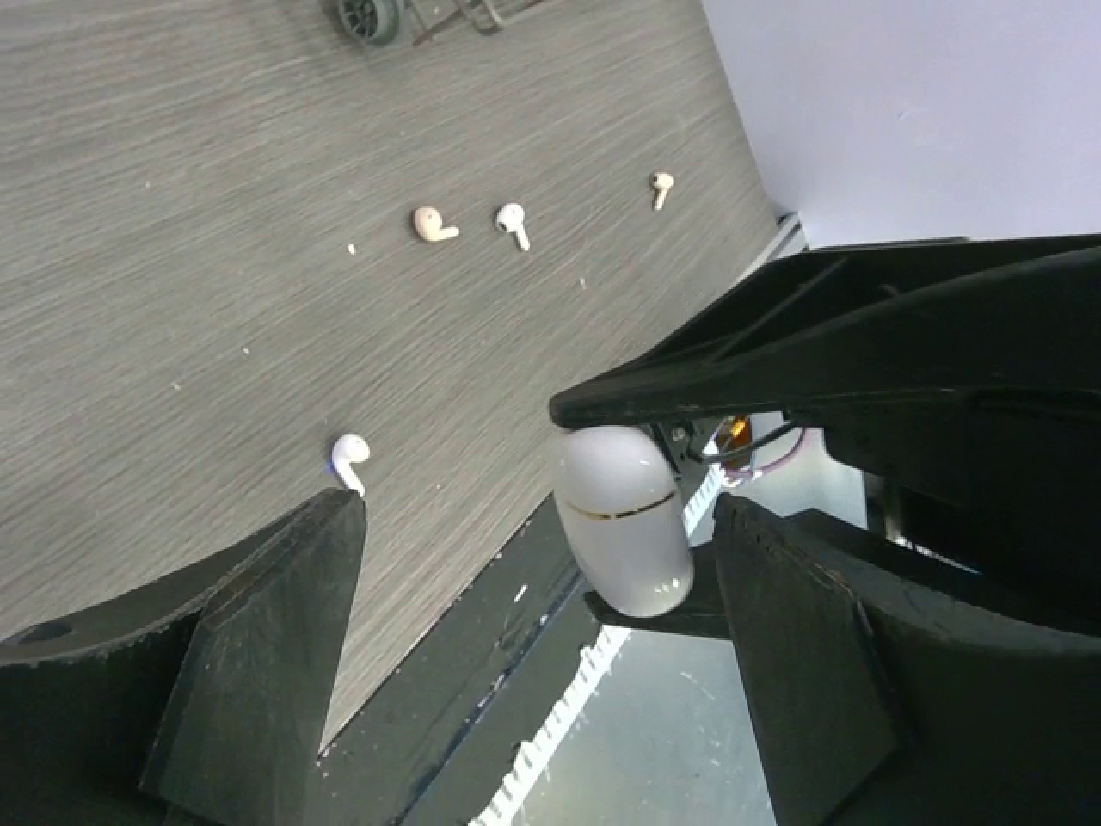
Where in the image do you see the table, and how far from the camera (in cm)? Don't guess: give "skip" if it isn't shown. (207, 258), 29.5 cm
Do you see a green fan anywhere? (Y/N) N
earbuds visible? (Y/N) Y
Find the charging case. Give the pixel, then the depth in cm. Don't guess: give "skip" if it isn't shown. (620, 517), 14.1 cm
